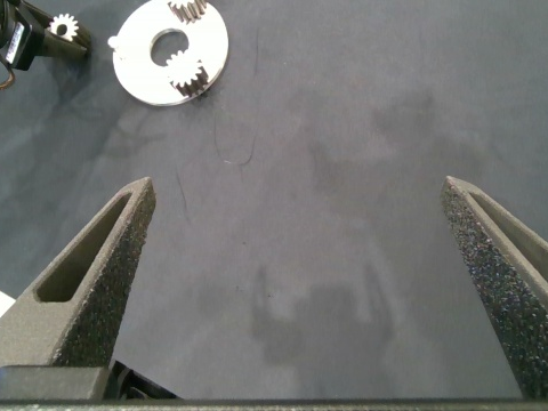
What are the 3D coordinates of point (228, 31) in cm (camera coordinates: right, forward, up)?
(-5.2, 42.2, 20.0)

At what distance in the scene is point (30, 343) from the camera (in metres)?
0.07

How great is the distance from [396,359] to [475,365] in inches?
2.65

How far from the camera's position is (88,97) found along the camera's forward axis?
16.97 inches

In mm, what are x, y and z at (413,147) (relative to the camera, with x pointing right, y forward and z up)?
(139, 372, 57)

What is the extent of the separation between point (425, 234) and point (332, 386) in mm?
166

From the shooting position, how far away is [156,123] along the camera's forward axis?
1.354 feet

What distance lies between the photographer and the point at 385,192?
36.8 centimetres

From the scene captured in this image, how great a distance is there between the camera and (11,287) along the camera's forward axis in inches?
15.83

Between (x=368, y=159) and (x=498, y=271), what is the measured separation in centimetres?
29.1

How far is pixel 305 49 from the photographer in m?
0.41

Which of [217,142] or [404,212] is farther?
[217,142]

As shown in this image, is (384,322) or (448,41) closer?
(384,322)

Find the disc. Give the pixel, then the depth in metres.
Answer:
[138, 69], 0.416 metres

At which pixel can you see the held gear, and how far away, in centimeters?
[64,25], 42.1 centimeters

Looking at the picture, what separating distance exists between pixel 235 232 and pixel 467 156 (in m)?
0.24

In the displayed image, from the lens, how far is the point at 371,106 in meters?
0.39

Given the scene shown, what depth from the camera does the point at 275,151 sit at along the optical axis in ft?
1.28

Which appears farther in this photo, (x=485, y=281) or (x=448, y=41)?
(x=448, y=41)
